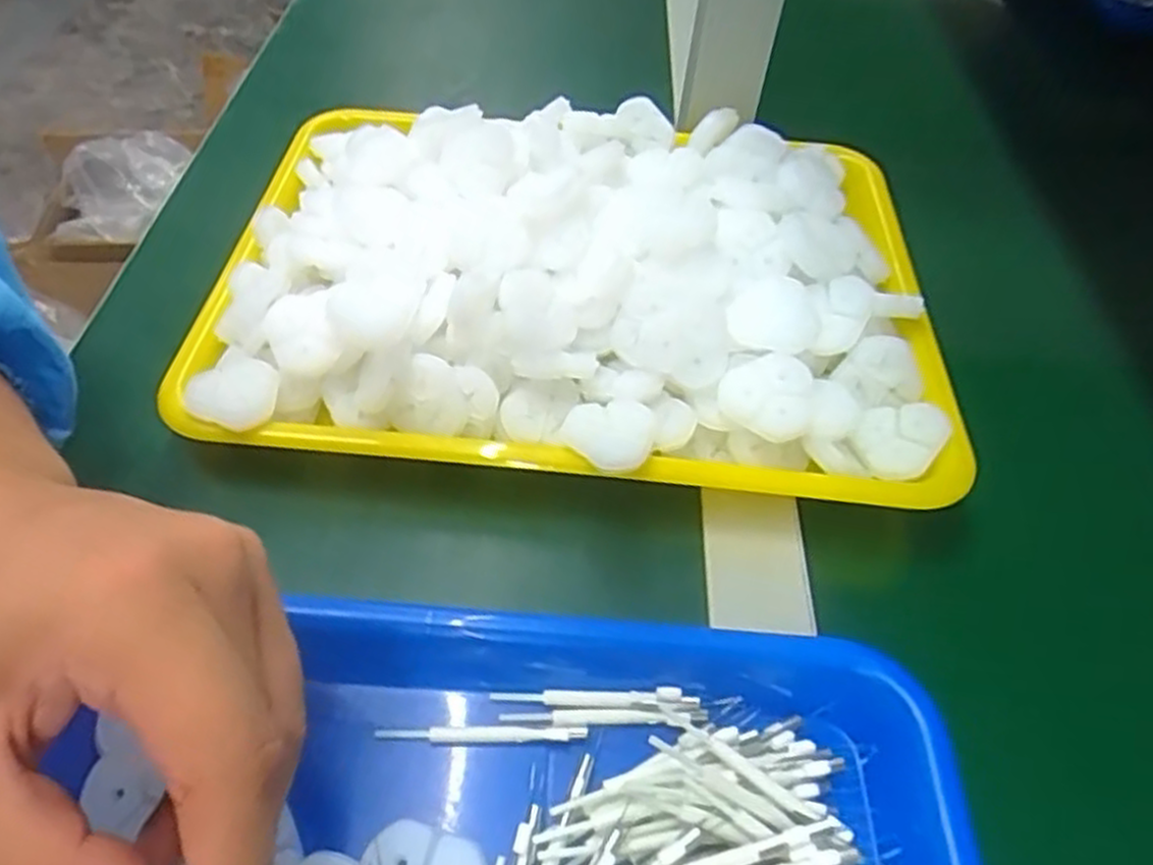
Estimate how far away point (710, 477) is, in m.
0.347
